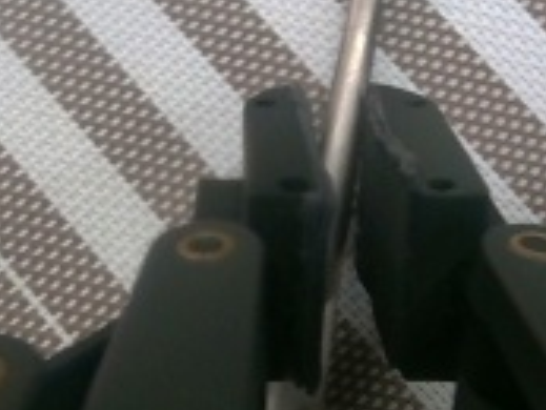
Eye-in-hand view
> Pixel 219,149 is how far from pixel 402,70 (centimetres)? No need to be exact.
3 cm
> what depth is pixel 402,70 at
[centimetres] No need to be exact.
11 cm
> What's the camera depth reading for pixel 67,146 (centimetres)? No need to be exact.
11 cm
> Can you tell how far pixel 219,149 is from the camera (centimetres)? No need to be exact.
11 cm
